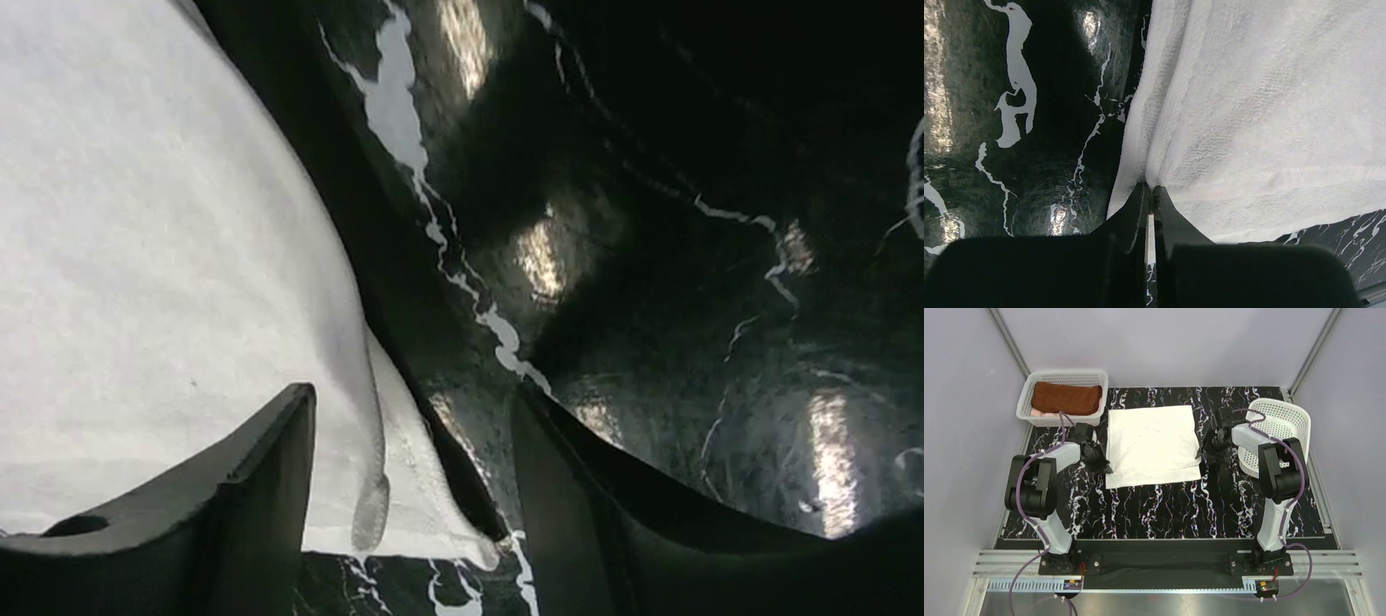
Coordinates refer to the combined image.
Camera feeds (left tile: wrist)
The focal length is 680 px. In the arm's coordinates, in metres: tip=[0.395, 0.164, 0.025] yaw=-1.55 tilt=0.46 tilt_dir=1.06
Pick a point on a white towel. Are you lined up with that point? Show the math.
White towel: pixel (69, 238)
Where the gripper would land: (437, 359)
Gap right in the image ≈ -0.103 m
Gap up in the image ≈ 0.015 m
Image right, in the arm's axes = (cos(yaw), sin(yaw)) = (cos(-1.55), sin(-1.55)) = (0.021, -1.000)
Image up, in the arm's axes = (-sin(yaw), cos(yaw)) = (1.000, 0.021)
Move = gap right · image right + gap up · image up = -0.103 · (0.021, -1.000) + 0.015 · (1.000, 0.021) = (0.013, 0.103) m
Goal = tip + move = (0.395, 0.164) + (0.013, 0.103) = (0.408, 0.267) m
Distance to move = √(0.013² + 0.103²) = 0.104 m
Lined up (within 0.02 m)? 0.104 ≥ 0.02, so no
